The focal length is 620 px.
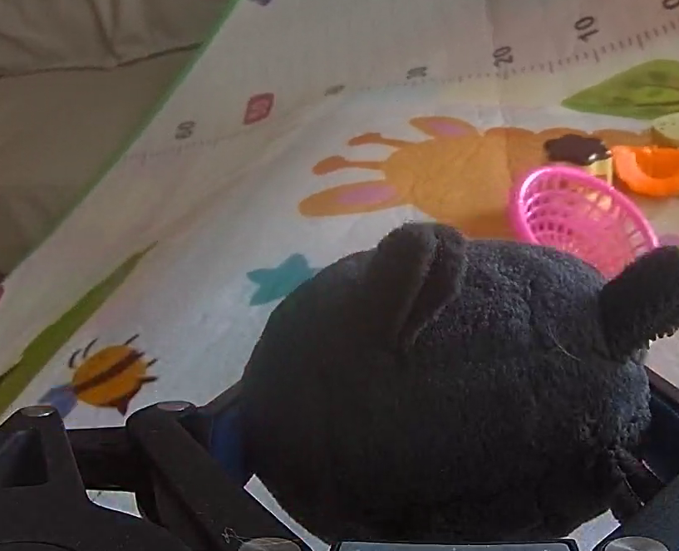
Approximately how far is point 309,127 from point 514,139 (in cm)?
18.7

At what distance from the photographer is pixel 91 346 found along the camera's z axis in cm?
31.0

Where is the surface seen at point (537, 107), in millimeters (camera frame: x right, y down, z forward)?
(178, -153, 530)

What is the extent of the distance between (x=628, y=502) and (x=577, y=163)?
26.8 centimetres

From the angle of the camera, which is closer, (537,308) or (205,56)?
(537,308)

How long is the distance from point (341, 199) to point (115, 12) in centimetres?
118.2

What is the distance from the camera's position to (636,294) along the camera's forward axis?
0.300 ft

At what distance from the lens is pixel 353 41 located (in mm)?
758

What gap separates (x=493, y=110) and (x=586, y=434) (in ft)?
1.57

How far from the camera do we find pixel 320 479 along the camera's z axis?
0.10m

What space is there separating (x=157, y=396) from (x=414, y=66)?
1.848ft

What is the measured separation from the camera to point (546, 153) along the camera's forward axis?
34.1 centimetres

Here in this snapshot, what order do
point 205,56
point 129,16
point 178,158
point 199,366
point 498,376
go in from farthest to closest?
point 129,16 → point 205,56 → point 178,158 → point 199,366 → point 498,376

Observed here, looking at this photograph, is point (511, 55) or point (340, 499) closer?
point (340, 499)

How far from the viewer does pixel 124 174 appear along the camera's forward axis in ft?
2.42

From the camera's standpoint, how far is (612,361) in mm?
90

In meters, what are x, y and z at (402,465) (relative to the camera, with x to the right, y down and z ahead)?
(0.009, 0.029, 0.092)

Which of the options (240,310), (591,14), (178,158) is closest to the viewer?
(240,310)

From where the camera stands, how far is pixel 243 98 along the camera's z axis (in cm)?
78.4

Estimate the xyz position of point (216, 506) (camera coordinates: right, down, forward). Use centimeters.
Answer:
(-1.6, 2.9, 7.4)

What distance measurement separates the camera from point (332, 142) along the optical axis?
478mm

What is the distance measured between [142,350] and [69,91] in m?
1.07

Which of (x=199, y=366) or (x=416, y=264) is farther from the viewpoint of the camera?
(x=199, y=366)
